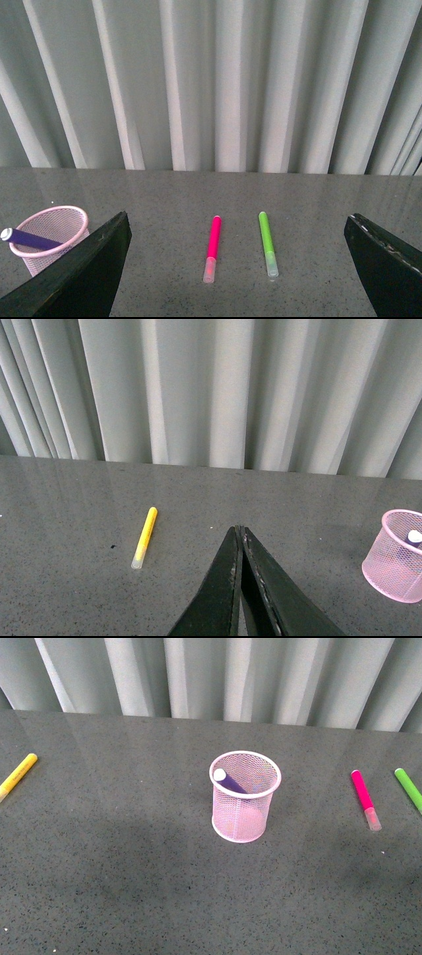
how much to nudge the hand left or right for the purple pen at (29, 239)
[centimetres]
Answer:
left: 22.4
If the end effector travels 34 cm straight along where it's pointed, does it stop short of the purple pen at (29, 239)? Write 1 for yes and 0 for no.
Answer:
0
